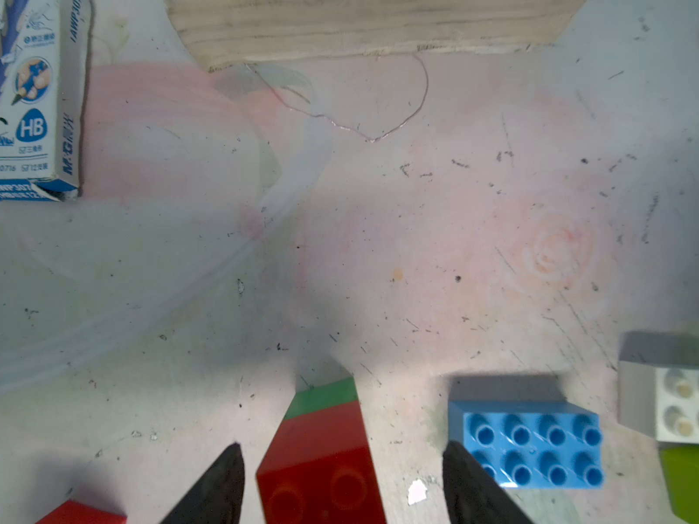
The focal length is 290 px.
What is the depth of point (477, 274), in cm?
15.6
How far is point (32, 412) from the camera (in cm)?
15.2
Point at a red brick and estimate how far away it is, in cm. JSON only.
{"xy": [319, 481], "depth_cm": 7.7}
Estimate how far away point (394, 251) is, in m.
0.16
